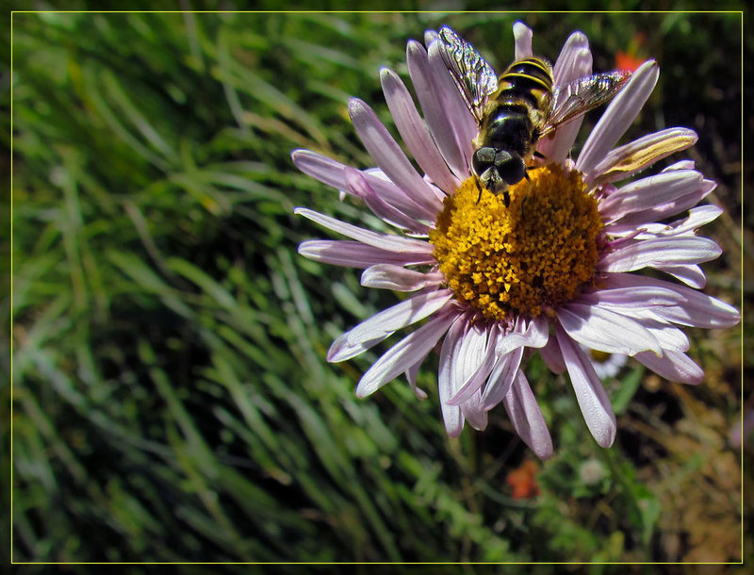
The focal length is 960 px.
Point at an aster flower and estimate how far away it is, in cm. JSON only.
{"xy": [518, 249], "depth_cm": 8.3}
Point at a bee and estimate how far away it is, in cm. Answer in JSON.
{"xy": [516, 107], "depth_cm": 8.1}
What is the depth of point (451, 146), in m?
0.089
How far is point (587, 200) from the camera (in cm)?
8.4
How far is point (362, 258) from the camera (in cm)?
8.8
